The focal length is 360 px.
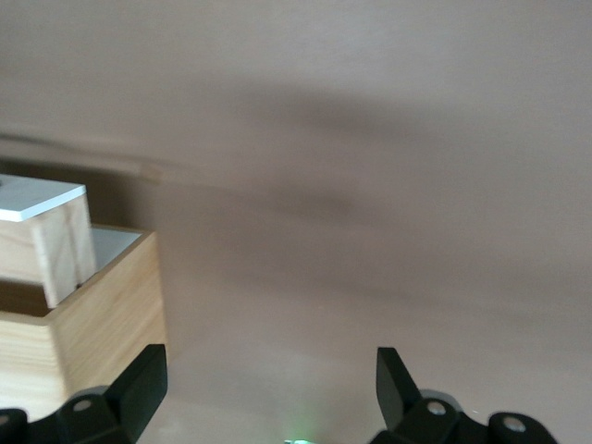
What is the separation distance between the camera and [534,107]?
1.269 feet

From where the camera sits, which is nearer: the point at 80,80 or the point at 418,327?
the point at 80,80

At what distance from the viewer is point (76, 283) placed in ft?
1.237

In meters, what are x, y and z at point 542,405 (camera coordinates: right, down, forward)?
(0.383, 0.286, 0.557)

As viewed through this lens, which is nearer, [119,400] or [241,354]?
[119,400]

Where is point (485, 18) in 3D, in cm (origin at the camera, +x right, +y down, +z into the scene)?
(18.9, -20.8, 35.8)

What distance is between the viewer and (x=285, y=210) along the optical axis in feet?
1.547

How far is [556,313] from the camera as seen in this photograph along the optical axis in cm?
48.7

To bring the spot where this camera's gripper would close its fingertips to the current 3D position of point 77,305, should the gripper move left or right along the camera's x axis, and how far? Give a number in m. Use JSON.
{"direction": "left", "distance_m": 0.213}

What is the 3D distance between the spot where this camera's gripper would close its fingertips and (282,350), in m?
0.433

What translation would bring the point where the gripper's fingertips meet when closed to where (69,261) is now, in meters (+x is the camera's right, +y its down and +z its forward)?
(-0.226, -0.021, 0.204)

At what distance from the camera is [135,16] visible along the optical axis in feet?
1.299

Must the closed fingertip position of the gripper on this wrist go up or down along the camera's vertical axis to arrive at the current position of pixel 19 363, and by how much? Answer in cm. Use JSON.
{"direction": "down", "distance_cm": 7.5}

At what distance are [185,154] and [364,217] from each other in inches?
9.60

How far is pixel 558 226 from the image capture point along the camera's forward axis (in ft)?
1.434

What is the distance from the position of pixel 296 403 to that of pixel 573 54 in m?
0.620

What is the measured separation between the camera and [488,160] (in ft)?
1.361

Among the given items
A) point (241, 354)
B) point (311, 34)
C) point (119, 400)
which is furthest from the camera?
point (241, 354)

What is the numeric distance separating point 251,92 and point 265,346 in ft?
1.257

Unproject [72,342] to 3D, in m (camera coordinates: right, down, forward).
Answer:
(-0.226, 0.119, 0.355)

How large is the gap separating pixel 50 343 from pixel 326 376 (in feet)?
1.319

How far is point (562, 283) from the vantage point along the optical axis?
468mm

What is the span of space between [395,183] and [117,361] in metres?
0.413

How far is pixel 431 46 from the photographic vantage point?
1.230ft

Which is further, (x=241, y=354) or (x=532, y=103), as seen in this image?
(x=241, y=354)

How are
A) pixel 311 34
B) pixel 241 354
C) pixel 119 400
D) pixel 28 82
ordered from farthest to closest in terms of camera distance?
1. pixel 241 354
2. pixel 28 82
3. pixel 311 34
4. pixel 119 400

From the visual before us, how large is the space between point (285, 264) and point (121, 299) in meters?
0.214
